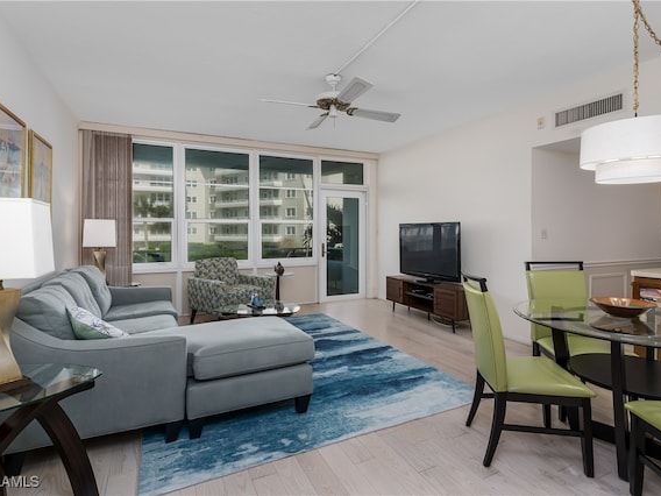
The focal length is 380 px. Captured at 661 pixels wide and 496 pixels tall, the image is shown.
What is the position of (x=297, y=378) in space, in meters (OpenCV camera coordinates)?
(-0.22, 0.85, 2.45)

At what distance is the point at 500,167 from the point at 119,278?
495 centimetres

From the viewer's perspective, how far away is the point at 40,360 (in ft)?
5.95

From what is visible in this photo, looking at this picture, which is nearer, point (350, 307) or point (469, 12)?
point (469, 12)

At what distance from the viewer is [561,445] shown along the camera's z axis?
2133 mm

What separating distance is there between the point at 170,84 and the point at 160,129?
1.76 metres

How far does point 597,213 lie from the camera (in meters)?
4.35

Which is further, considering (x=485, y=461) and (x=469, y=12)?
(x=469, y=12)

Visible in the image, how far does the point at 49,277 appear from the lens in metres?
3.22

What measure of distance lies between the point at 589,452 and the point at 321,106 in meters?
3.05

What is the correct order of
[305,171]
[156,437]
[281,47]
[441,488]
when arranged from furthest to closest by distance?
[305,171] → [281,47] → [156,437] → [441,488]

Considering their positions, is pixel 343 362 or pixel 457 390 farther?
pixel 343 362

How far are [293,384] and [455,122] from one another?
3829mm

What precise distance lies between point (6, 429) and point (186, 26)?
8.07 feet

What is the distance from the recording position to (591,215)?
4304 mm

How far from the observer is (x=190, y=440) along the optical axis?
2.19 meters

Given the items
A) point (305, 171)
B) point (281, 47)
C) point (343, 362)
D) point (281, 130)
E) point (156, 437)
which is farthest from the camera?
point (305, 171)

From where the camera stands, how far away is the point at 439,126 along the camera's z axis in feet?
16.0

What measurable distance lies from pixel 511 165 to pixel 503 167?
108mm

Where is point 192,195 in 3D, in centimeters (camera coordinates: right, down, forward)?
(-202, -77, 550)

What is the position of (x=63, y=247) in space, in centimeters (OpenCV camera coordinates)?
(-273, -1, 384)

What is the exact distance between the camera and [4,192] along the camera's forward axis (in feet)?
7.69

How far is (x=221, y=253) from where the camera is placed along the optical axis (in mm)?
5704
